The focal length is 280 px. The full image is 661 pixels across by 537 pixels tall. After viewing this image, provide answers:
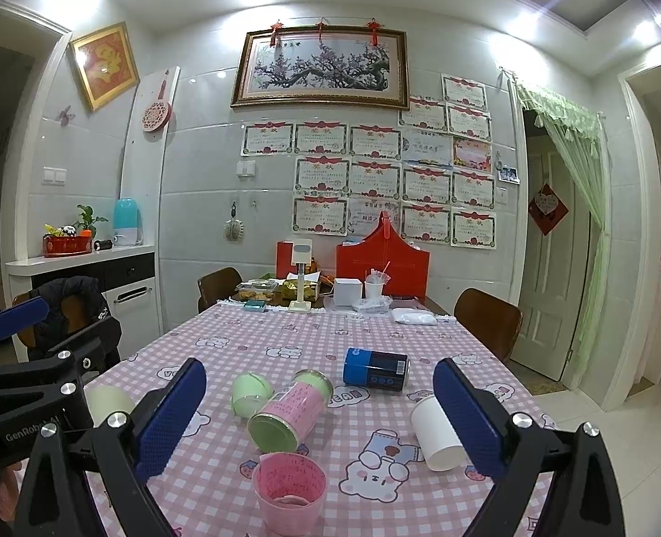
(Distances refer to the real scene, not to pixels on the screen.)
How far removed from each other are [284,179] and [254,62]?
78.9 cm

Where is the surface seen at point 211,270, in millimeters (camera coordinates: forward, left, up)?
(1497, 665, -9)

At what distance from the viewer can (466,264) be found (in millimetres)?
1414

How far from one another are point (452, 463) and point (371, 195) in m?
1.289

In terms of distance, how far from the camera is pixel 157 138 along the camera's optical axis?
1377mm

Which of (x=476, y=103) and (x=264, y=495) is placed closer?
(x=264, y=495)

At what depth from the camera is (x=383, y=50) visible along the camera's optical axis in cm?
126.8

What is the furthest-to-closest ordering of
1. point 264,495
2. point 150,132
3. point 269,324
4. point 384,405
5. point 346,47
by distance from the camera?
point 150,132 → point 346,47 → point 269,324 → point 384,405 → point 264,495

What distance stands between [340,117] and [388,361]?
130.9 cm

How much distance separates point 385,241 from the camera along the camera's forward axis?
120.4 centimetres

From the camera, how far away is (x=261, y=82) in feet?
4.370

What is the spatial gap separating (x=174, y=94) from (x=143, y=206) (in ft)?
2.480

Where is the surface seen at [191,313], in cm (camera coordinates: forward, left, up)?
(153.7, 82.2, -26.1)

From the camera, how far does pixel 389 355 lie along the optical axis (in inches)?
18.77

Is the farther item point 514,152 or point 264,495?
point 514,152

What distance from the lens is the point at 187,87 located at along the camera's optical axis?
4.449 ft

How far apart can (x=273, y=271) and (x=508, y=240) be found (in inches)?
52.25

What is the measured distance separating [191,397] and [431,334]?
0.774 meters

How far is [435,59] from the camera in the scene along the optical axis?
1268 mm

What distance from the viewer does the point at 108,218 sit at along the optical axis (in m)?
1.301

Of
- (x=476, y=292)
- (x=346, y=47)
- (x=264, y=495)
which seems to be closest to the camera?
(x=264, y=495)

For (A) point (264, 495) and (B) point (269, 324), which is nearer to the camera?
(A) point (264, 495)

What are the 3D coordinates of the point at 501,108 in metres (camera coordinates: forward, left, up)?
(1.281, -1.034, 0.968)
